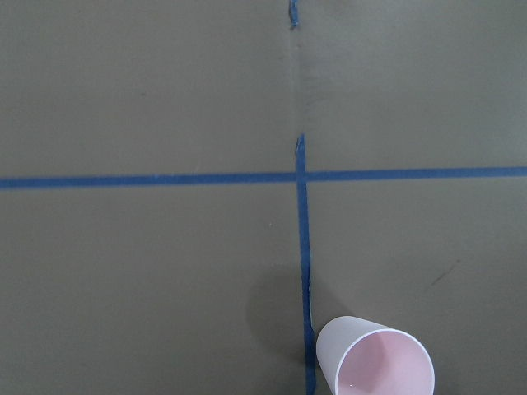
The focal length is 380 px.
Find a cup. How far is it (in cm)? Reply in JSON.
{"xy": [368, 345], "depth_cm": 30.2}
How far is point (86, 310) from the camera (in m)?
0.273
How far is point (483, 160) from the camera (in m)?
0.329
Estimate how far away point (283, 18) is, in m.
0.301
